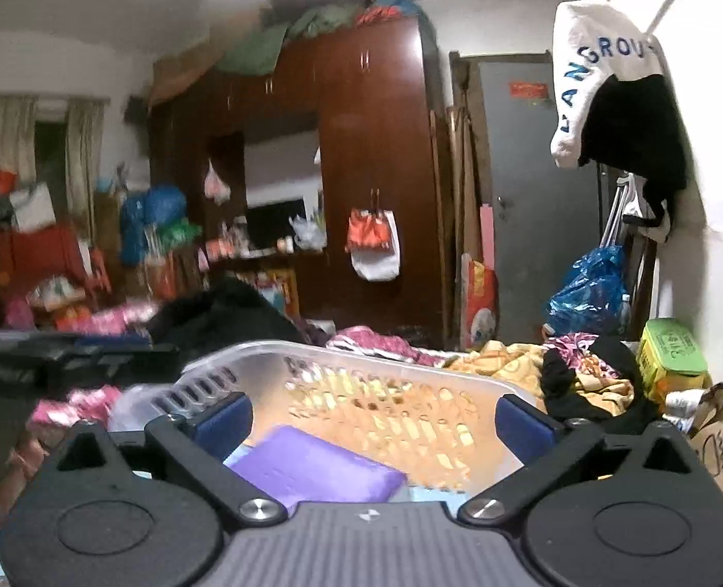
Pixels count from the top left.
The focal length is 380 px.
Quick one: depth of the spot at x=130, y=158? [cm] Approximately 318.9 cm
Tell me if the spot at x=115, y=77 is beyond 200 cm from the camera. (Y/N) Y
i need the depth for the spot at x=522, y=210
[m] Approximately 2.359 m
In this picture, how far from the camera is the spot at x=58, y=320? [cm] Approximately 213.8 cm
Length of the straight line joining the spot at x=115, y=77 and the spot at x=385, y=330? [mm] Approximately 3727 mm
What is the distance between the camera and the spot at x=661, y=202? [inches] Approximately 36.5 in
